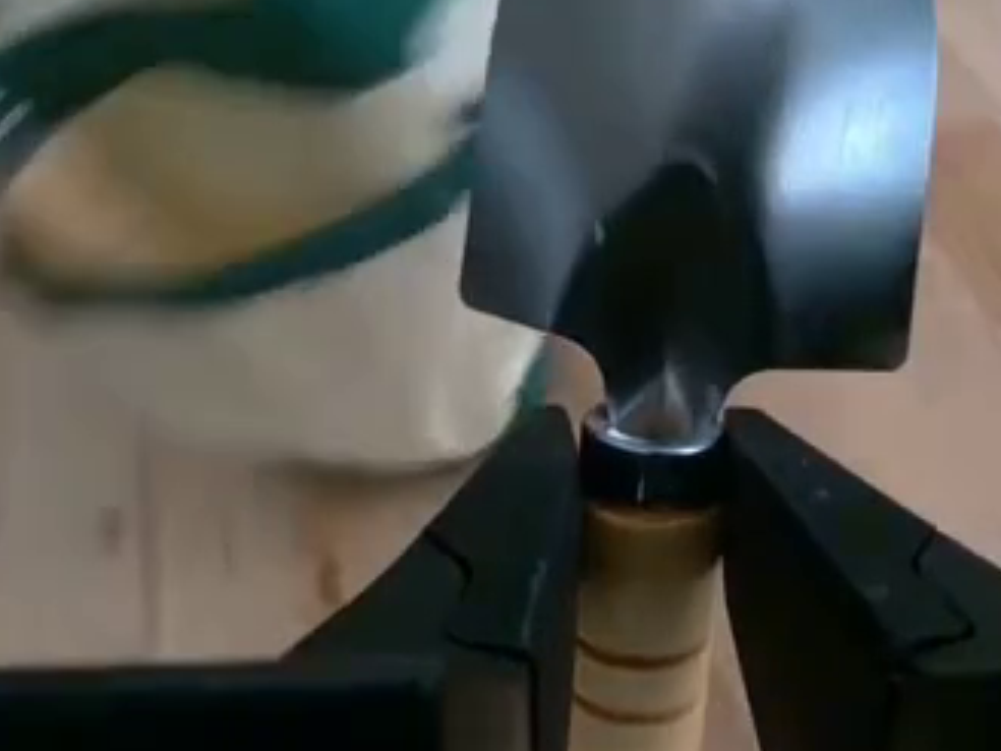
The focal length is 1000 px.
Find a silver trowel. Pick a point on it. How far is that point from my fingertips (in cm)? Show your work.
Where the fingertips would meet: pixel (667, 454), depth ≈ 10.9 cm
Silver trowel: pixel (706, 62), depth ≈ 9.5 cm
Ahead = object depth - fingertip depth = 9.5 - 10.9 = -1.4 cm
Right of the fingertips ≈ 0.2 cm
Down from the fingertips ≈ -4.0 cm
Straight-line distance = sqrt(ahead^2 + right^2 + down^2) = sqrt((-1.4)^2 + 0.2^2 + (-4.0)^2) = 4.2 cm
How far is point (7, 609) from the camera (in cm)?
25.0
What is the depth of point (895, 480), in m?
0.236
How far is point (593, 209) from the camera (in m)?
0.098
